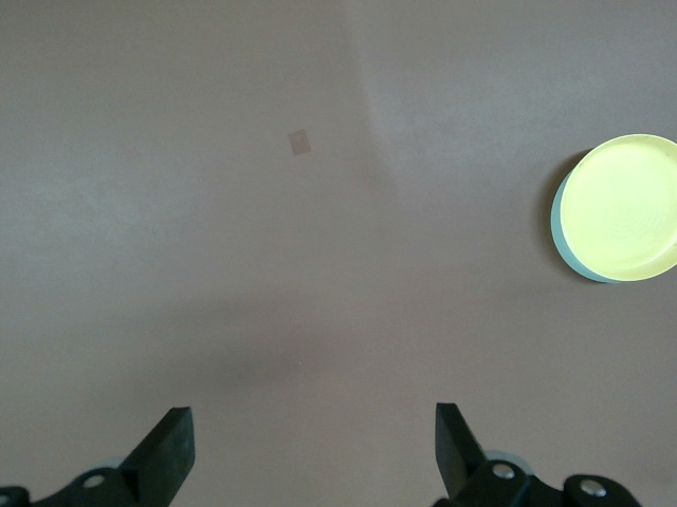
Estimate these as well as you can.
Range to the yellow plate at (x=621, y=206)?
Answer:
21.4 inches
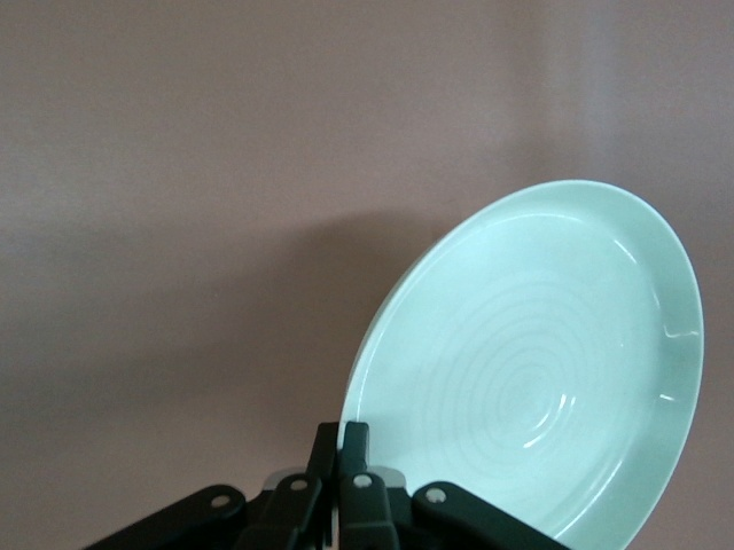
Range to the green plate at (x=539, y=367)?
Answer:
7.2 inches
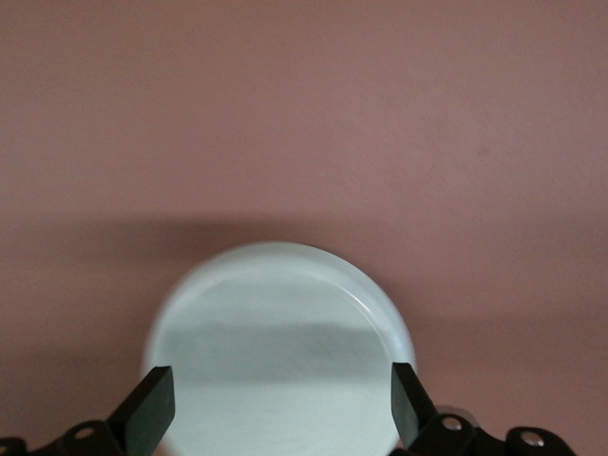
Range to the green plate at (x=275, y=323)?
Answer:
9.4 inches
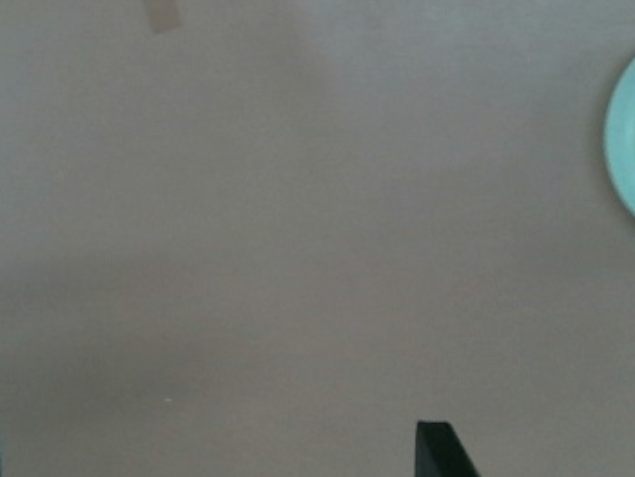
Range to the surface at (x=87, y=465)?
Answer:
22.5 inches
